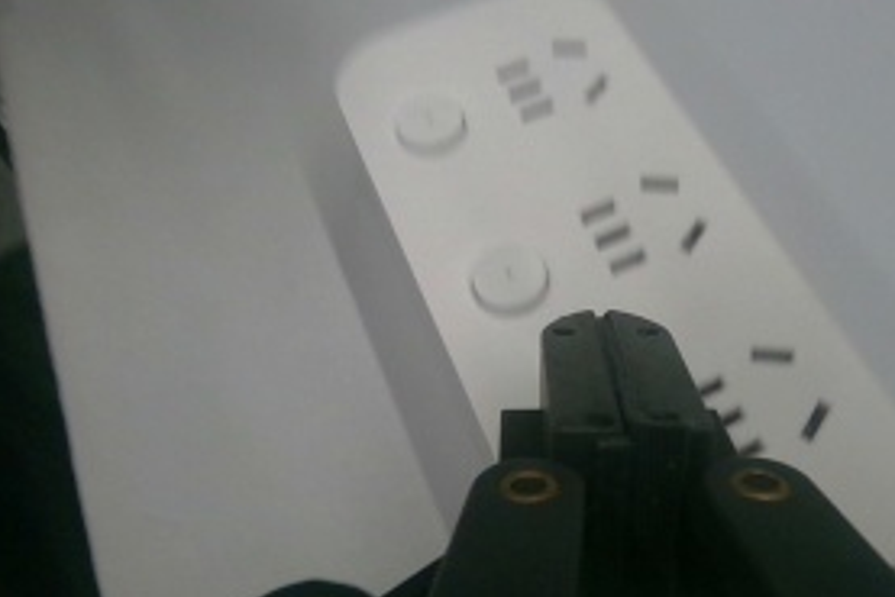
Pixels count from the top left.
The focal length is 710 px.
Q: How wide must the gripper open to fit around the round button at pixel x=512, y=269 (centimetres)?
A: About 1.4cm across.
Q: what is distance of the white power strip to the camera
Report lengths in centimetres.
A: The white power strip sits about 14.2cm away.
